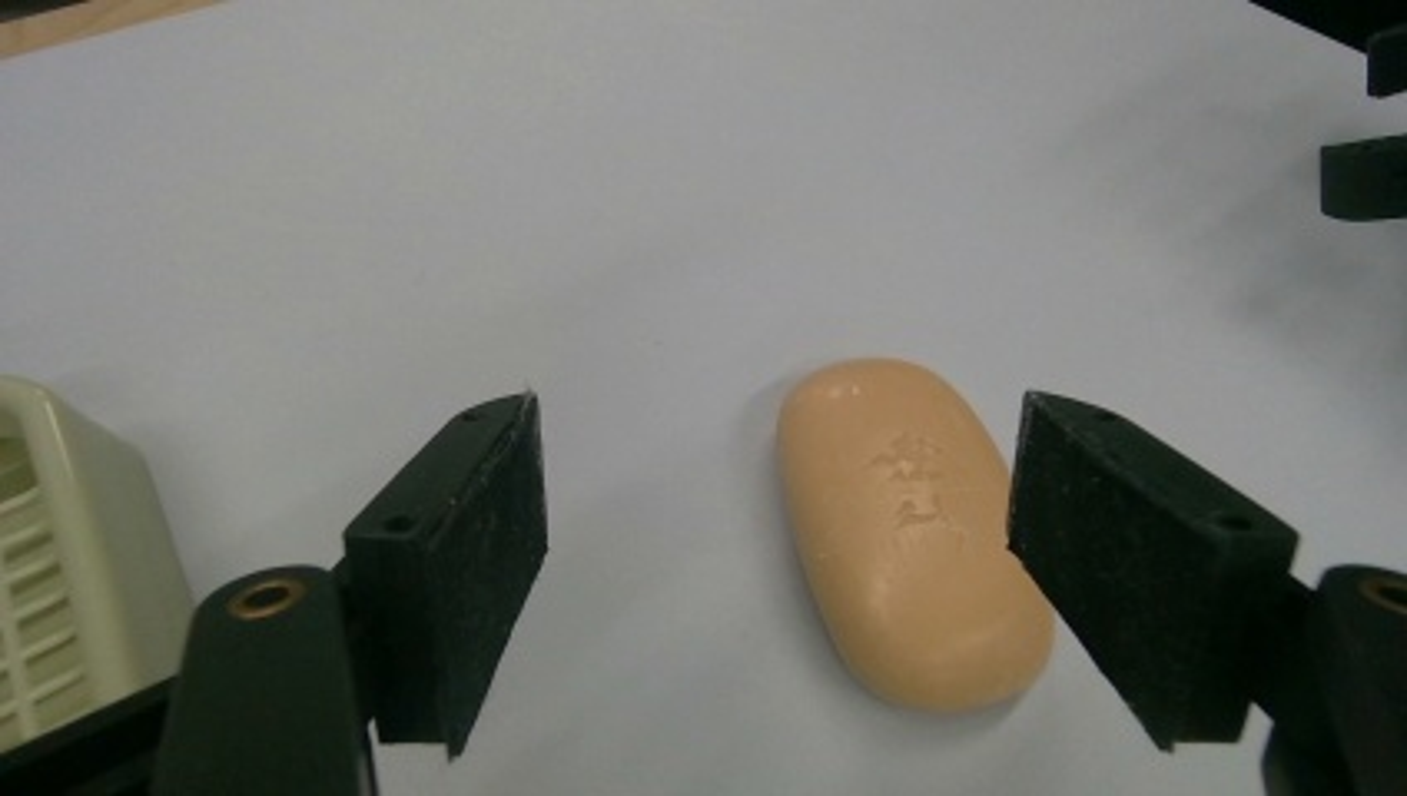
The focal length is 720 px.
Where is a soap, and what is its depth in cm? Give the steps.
Location: (897, 479)
Edge pixels: (856, 361), (963, 707)
Apparent size = sqrt((963 - 856)^2 + (707 - 361)^2) = 362 px
True size: about 8.8 cm
Distance = focal length * true size / apparent size = 720 * 8.8 / 362 = 17.5 cm
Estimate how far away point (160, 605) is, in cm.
15.5
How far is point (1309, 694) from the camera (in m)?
0.062
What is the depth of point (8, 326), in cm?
21.2
